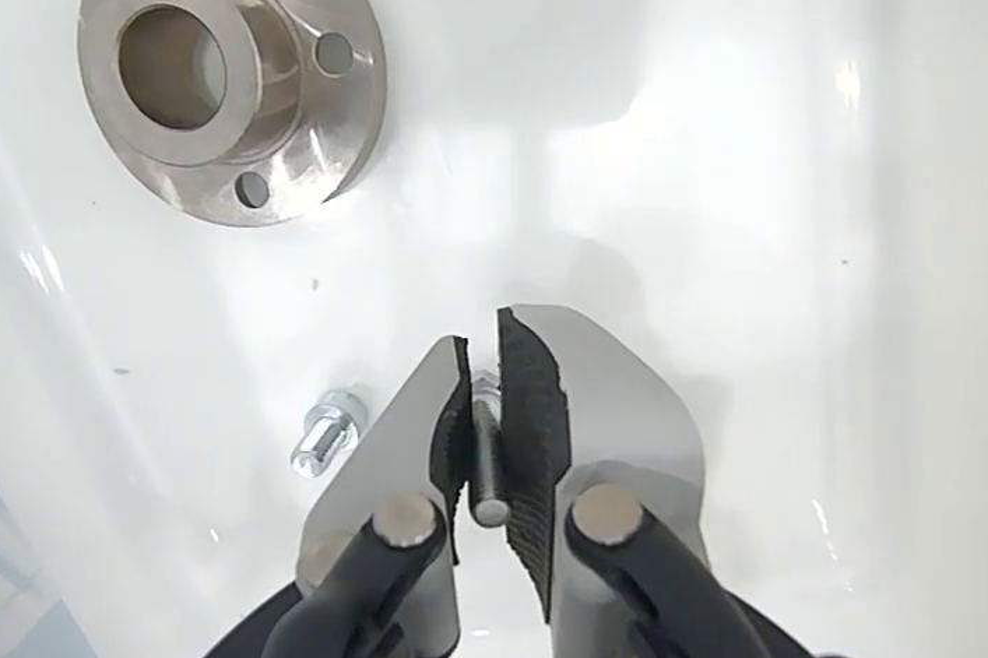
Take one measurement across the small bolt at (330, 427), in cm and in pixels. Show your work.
Physical size ~ 2.0 cm
Opposite edges: (292, 466), (358, 400)
Apparent size = sqrt((358 - 292)**2 + (466 - 400)**2) = 93 px
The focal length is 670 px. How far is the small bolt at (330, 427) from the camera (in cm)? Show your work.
Depth = focal length * physical size / apparent size = 670 * 2.0 / 93 = 14.4 cm
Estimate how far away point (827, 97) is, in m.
0.121
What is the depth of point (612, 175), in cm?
13.0
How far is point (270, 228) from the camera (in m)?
0.139
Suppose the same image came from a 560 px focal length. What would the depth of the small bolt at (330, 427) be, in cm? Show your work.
Depth = focal length * physical size / apparent size = 560 * 2.0 / 93 = 12.0 cm
